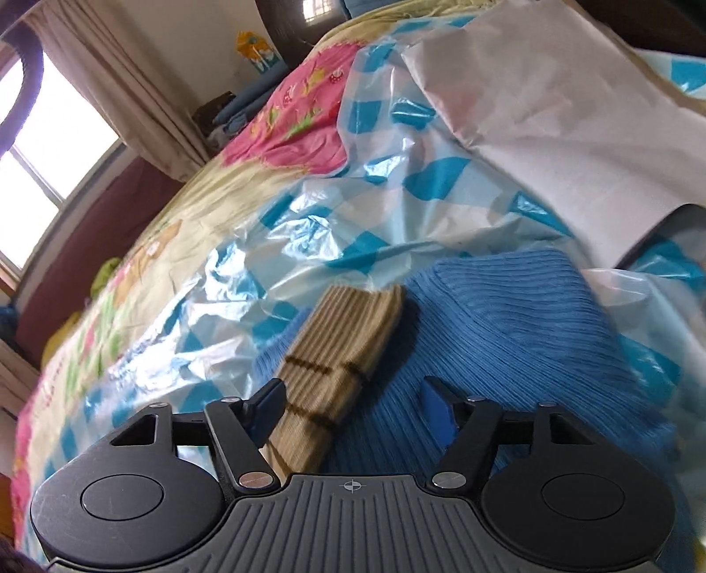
Q: Along the viewing direction, how far away is pixel (412, 121)?
A) 14.1 inches
B) 8.0 inches
C) 25.1 inches
A: A) 14.1 inches
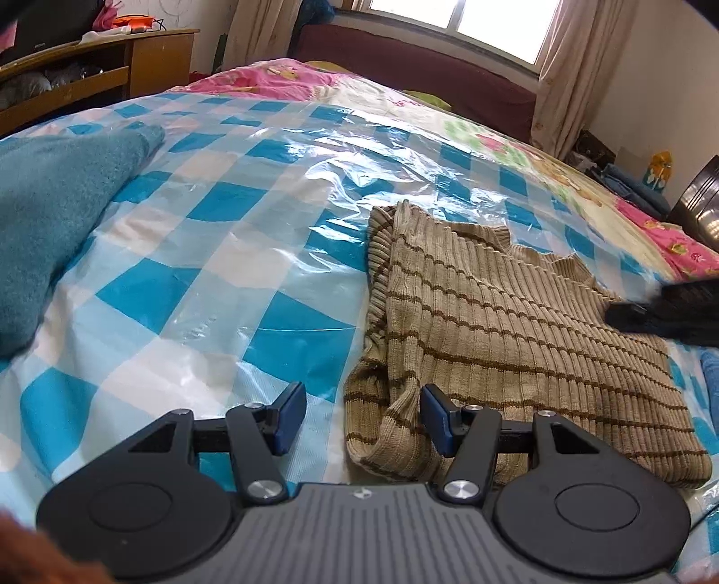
Q: Along the viewing direction, how far away is pixel (269, 80)?
A) 90.8 inches
B) 50.4 inches
C) 28.0 inches
A: C) 28.0 inches
